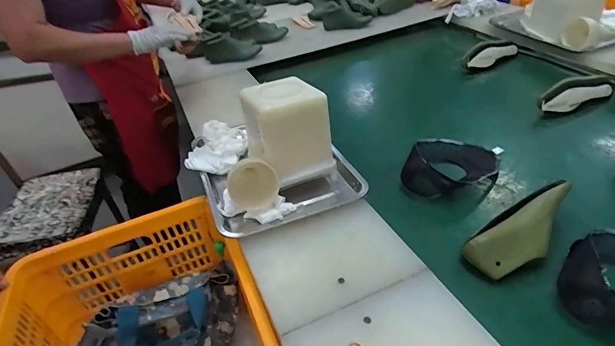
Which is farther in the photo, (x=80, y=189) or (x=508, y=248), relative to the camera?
(x=80, y=189)

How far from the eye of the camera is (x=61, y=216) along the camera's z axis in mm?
1202

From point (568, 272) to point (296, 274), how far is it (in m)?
0.405

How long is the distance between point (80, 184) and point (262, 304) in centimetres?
106.9

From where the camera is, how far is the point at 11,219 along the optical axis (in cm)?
121.8

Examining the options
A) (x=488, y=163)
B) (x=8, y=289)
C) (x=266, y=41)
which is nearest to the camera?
(x=8, y=289)

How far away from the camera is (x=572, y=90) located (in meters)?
0.990

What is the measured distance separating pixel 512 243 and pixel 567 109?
0.545m

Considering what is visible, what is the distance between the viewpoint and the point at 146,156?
1.478 m

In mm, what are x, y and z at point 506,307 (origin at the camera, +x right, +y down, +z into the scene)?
(305, 206, 605)

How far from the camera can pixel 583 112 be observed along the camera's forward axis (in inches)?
39.03

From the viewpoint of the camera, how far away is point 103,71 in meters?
1.048

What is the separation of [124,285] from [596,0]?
1.496m

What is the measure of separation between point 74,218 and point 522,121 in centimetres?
131.6

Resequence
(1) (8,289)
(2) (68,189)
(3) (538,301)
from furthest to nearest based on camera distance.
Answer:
1. (2) (68,189)
2. (1) (8,289)
3. (3) (538,301)

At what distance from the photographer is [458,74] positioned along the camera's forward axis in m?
1.271

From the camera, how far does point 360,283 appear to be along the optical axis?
23.44 inches

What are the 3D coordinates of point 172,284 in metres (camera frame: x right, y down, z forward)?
(-0.296, 0.245, 0.868)

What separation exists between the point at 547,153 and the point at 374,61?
82.8cm

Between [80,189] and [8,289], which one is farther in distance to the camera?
[80,189]

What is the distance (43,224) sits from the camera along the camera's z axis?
1171mm

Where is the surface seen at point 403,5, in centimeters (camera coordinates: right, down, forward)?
(40.8, -71.1, 167.3)

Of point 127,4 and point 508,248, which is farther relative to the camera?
point 127,4
